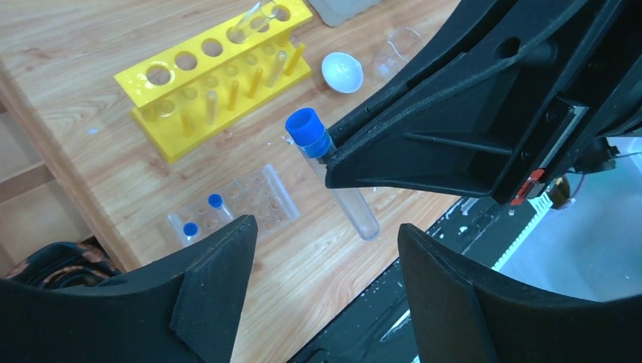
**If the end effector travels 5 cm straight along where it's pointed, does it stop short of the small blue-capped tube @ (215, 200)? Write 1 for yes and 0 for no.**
1

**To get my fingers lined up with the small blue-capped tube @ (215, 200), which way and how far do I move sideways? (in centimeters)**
Left by 11.2 cm.

